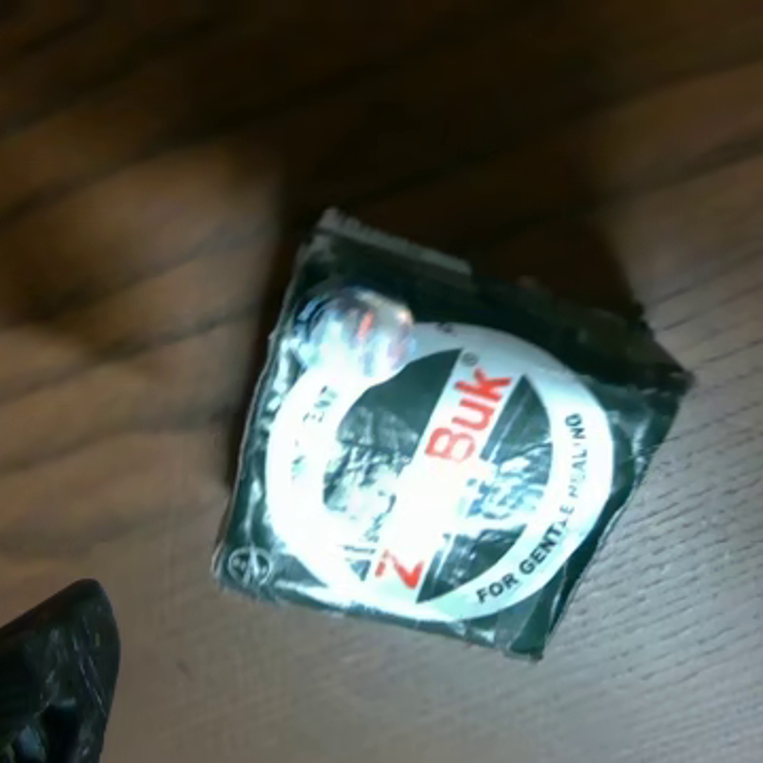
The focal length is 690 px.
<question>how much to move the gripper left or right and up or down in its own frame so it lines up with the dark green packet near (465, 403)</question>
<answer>6 mm right, then 25 mm up</answer>
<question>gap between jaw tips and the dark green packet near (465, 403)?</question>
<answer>33 mm</answer>
